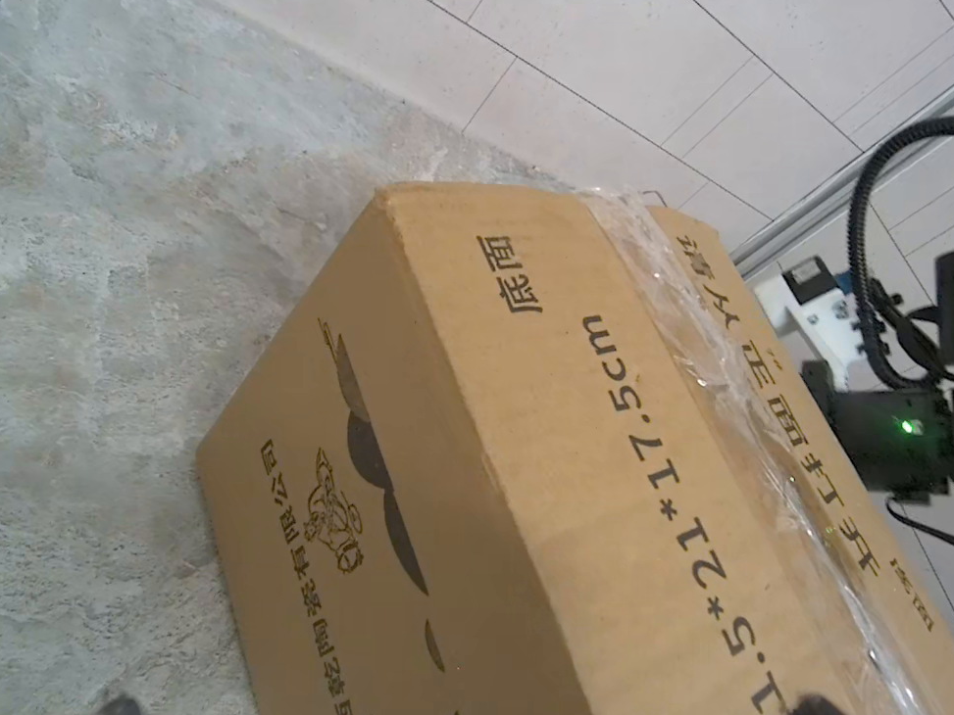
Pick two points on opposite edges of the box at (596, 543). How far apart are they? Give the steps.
True size ≈ 25.8 cm
Endpoints: (240, 632), (856, 479)
Apparent size = √((856 − 240)² + (632 − 479)²) = 635 px
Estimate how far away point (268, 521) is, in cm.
24.9
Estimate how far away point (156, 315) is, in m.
0.333
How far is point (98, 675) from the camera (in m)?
0.246
